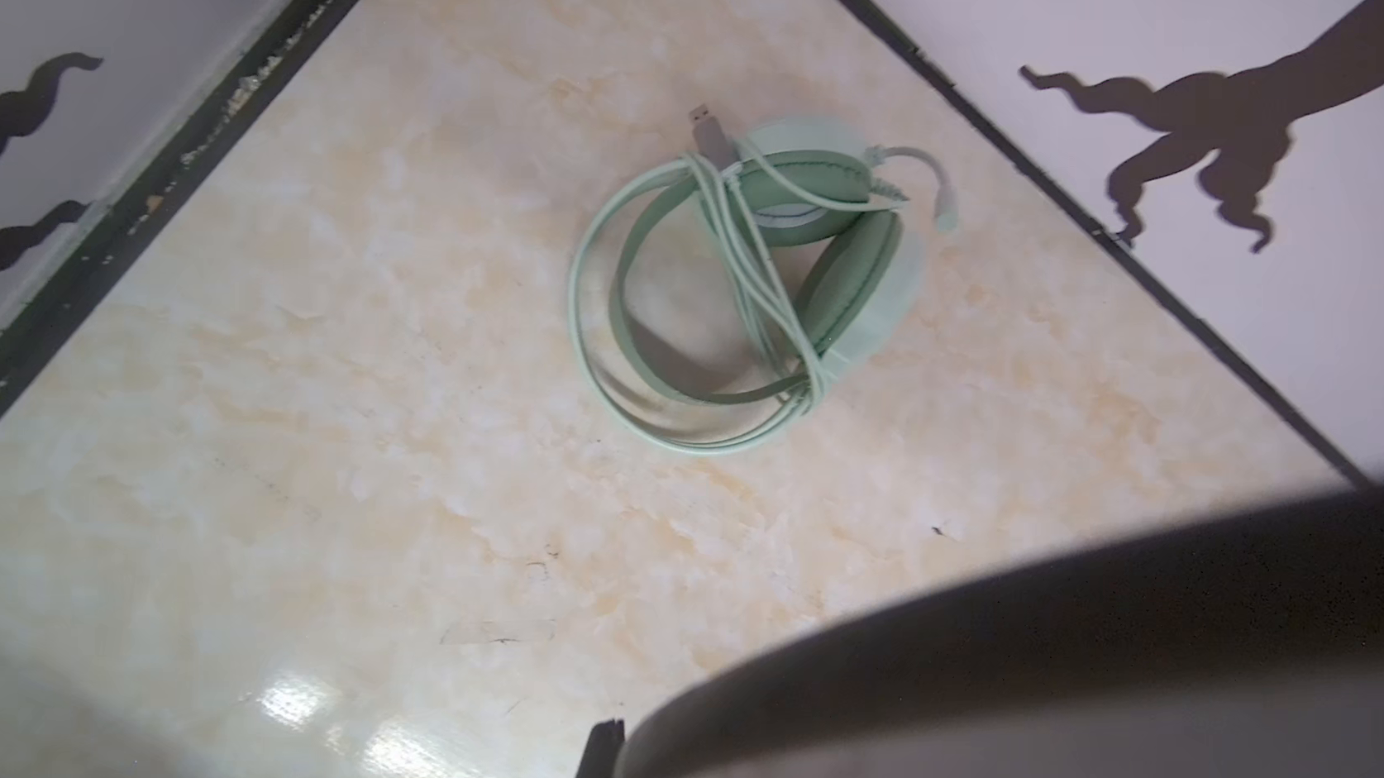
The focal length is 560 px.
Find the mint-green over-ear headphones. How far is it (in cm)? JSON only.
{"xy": [789, 188], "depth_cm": 31.7}
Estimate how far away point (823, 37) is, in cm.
43.9
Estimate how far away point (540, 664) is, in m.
0.35
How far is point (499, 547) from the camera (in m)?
0.35
